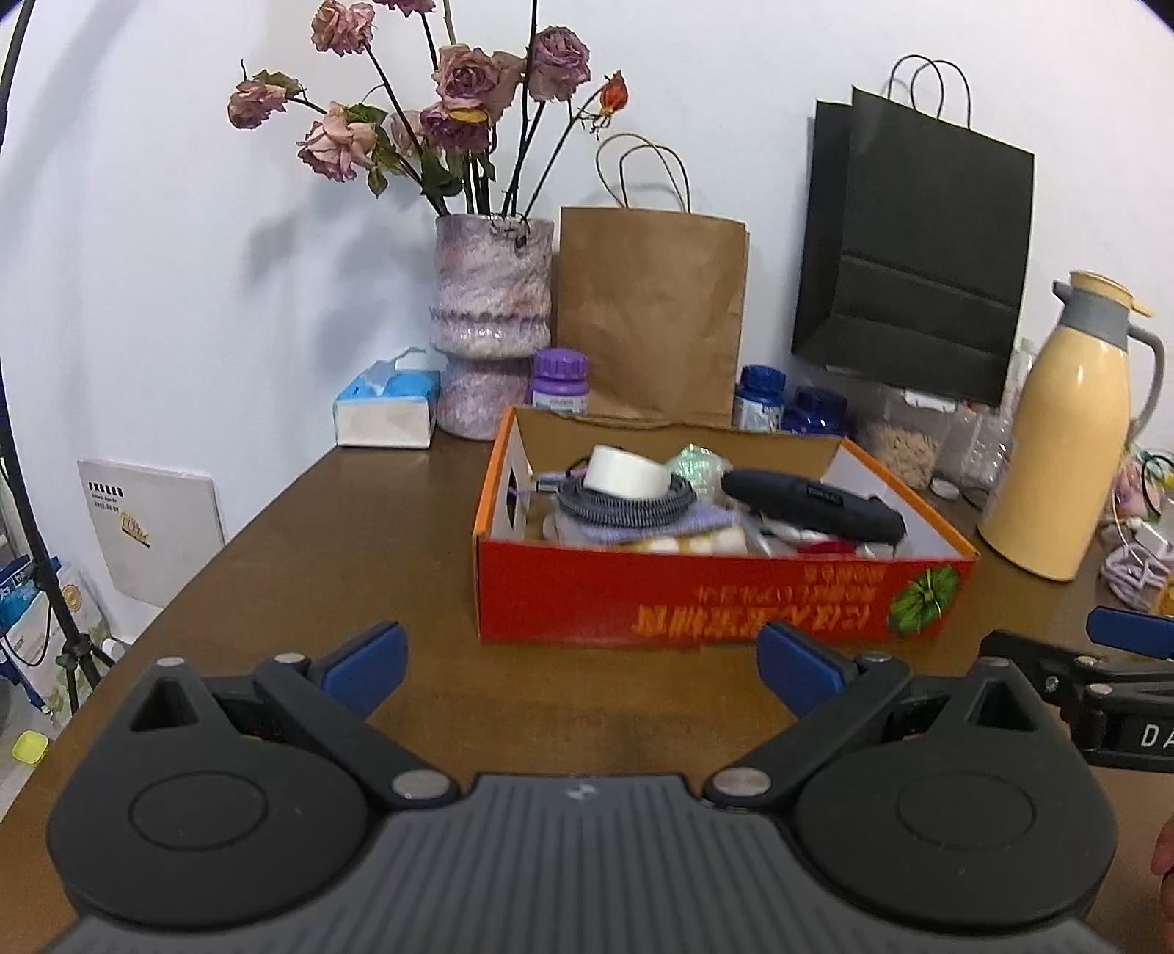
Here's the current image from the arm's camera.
I want a half-size crop that excludes the jug. Which half do I discard, right or left?
A. left
B. right

B

If I put my fingers on the left side of the jug, from the camera's view, are they between the jug and the vase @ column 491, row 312?
A. no
B. yes

B

If the picture were mirrored top-to-bottom, would the vase then sit nearer the top edge than the tape roll?
A. yes
B. no

B

Is it false that the tape roll is smaller than the vase in real life?
A. no
B. yes

A

